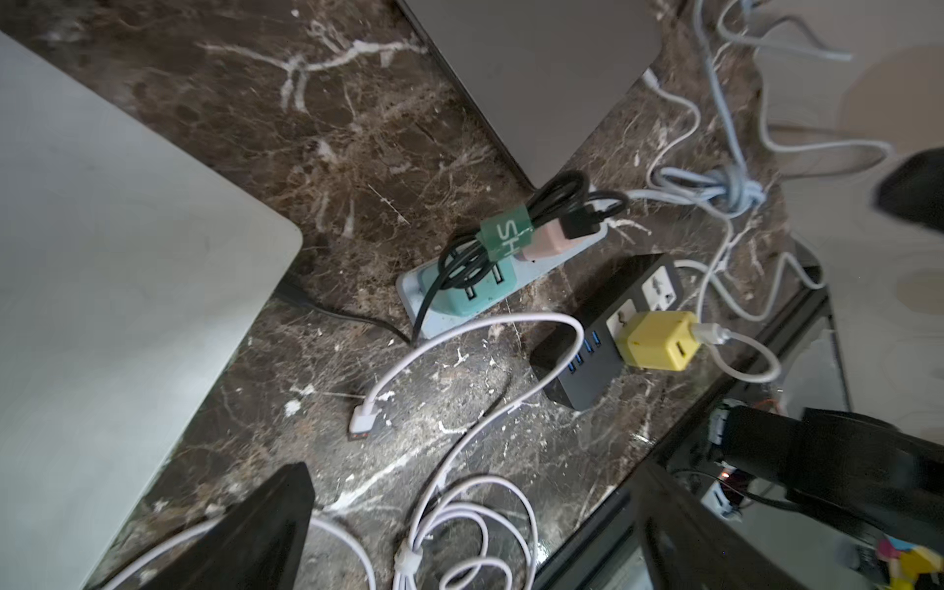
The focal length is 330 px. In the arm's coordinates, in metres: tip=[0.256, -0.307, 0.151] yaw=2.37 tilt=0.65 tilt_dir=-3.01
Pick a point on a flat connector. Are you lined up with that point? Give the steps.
Flat connector: at (363, 424)
Going straight down, the gripper lands at: (381, 384)
Gap right in the image ~ -0.010 m
Gap up in the image ~ -0.024 m
Image right, in the arm's axes = (cos(yaw), sin(yaw)) = (cos(2.37), sin(2.37)) = (-0.717, 0.697)
Image up, in the arm's axes = (-sin(yaw), cos(yaw)) = (-0.697, -0.717)
Move = gap right * image right + gap up * image up = -0.010 * (-0.717, 0.697) + (-0.024) * (-0.697, -0.717) = (0.024, 0.010) m
New position = tip + move = (0.256, -0.307) + (0.024, 0.010) = (0.280, -0.297) m
Length of the move = sqrt(0.024**2 + 0.010**2) = 0.026 m
Lined up (within 0.02 m)? 0.026 >= 0.02, so no
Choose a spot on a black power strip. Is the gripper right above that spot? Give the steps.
Black power strip: at (578, 373)
Going straight down, the gripper lands at: (381, 384)
Gap right in the image ~ 0.144 m
Gap up in the image ~ -0.001 m
Image right, in the arm's axes = (cos(yaw), sin(yaw)) = (cos(2.37), sin(2.37)) = (-0.717, 0.697)
Image up, in the arm's axes = (-sin(yaw), cos(yaw)) = (-0.697, -0.717)
Move = gap right * image right + gap up * image up = 0.144 * (-0.717, 0.697) + (-0.001) * (-0.697, -0.717) = (-0.103, 0.101) m
New position = tip + move = (0.256, -0.307) + (-0.103, 0.101) = (0.153, -0.206) m
Length of the move = sqrt((-0.103)**2 + 0.101**2) = 0.144 m
Lined up (within 0.02 m)? 0.144 >= 0.02, so no
